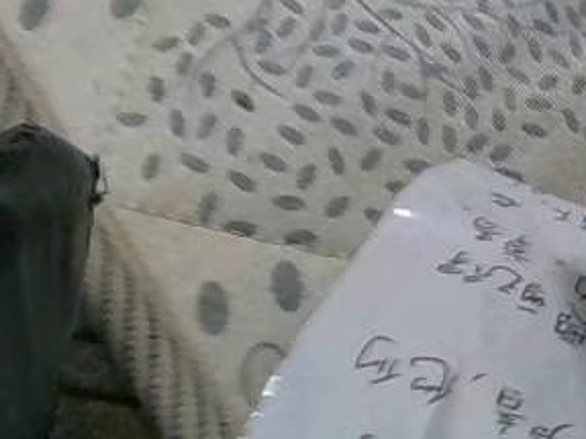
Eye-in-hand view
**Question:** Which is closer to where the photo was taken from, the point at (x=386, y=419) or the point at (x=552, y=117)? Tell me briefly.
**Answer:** The point at (x=386, y=419), I think.

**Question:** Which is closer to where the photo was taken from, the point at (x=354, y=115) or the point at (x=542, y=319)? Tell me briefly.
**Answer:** The point at (x=542, y=319), I think.

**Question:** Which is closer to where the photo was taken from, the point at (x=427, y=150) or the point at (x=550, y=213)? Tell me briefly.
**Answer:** The point at (x=550, y=213), I think.

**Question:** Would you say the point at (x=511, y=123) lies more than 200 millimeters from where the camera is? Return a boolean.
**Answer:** false

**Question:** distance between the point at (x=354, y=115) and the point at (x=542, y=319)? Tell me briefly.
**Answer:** Roughly 56 millimeters.

